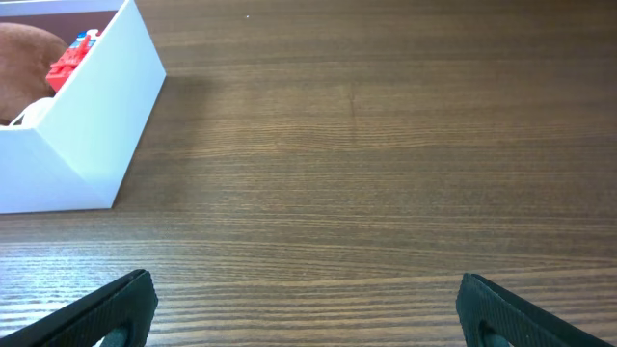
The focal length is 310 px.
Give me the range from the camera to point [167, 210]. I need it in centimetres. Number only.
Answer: 25
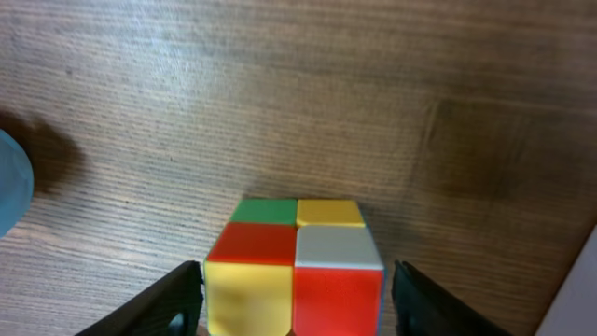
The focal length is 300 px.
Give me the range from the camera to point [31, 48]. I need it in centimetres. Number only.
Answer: 12
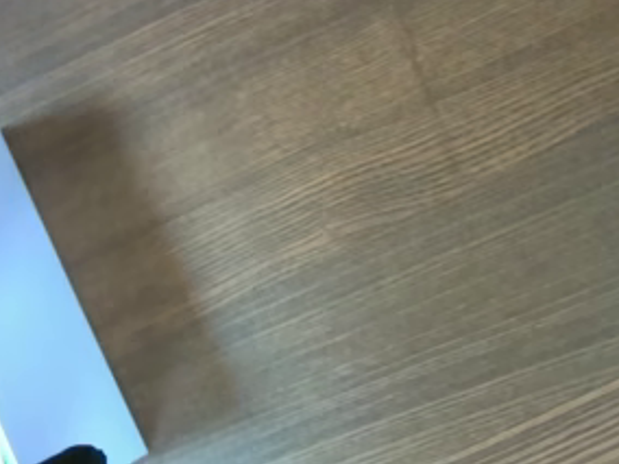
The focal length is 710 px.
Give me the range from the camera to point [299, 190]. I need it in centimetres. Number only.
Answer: 37
